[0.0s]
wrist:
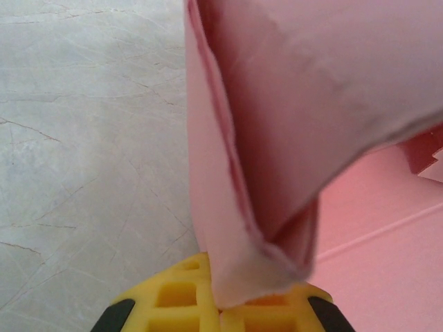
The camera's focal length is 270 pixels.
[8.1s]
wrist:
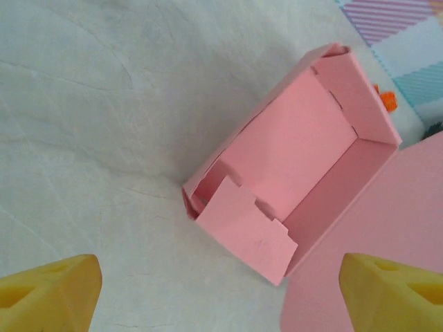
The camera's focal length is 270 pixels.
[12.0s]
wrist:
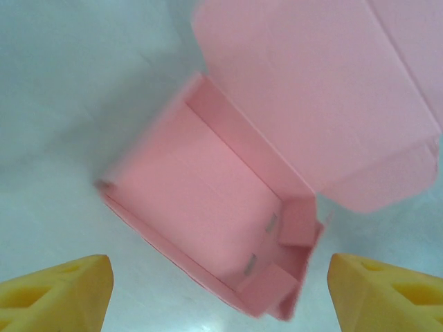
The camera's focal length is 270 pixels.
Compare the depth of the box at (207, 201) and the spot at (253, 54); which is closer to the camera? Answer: The spot at (253, 54) is the nearer one.
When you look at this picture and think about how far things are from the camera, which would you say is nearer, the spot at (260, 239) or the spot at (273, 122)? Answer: The spot at (273, 122) is closer.
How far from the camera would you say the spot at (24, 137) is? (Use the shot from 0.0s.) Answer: About 13.7 cm from the camera.
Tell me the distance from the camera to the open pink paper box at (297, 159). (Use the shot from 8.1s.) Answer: Looks like 24.2 cm.
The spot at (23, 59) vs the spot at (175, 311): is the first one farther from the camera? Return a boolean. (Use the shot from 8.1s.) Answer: false
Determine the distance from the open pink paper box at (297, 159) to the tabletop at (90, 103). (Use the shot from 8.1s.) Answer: It comes to 17.2 cm.
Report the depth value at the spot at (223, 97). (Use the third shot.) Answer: Looks like 21.1 cm.
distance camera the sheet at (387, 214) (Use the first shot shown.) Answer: 14.6 cm or so.
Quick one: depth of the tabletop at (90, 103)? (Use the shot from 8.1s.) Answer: That's 18.3 cm.
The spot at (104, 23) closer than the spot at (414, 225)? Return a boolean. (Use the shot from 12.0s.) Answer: true
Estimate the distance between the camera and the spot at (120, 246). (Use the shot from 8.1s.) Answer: Depth: 18.6 cm.
